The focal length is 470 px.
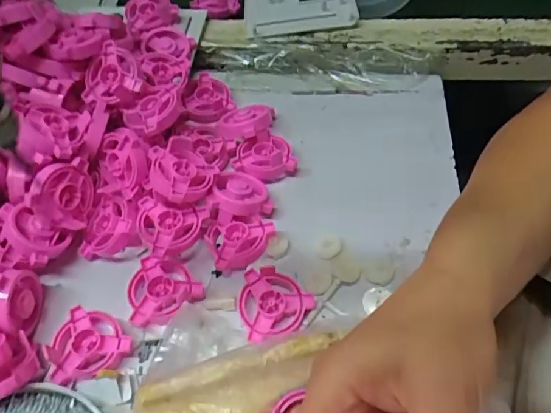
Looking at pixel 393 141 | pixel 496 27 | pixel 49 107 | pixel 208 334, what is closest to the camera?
pixel 208 334

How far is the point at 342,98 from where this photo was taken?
1.554ft

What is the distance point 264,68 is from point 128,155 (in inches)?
7.77

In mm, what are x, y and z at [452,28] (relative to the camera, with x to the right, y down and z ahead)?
(192, -193, 510)

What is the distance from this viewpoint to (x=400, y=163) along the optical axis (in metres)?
0.42

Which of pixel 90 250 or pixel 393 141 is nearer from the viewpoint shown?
pixel 90 250

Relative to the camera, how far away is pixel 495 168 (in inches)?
11.83

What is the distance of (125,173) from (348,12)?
0.986ft

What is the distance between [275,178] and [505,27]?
1.025 feet

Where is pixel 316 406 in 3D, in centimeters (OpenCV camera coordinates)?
(1.7, 8.5, 19.9)

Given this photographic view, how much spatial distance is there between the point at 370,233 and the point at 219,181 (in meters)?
0.13

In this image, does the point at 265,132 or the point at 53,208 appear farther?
the point at 265,132

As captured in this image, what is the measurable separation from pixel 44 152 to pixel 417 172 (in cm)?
30.9

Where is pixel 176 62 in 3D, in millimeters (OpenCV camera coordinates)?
(-96, -139, 452)

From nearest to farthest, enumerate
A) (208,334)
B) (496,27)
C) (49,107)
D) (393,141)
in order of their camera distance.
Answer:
(208,334)
(49,107)
(393,141)
(496,27)

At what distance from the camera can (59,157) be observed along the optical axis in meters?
0.36

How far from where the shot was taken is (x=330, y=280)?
1.176ft

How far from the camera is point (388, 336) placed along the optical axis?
207 millimetres

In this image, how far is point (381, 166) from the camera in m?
0.42

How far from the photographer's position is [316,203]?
1.345 ft

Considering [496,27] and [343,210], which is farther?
[496,27]

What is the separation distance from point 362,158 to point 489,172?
0.15 metres

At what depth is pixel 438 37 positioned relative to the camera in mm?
498
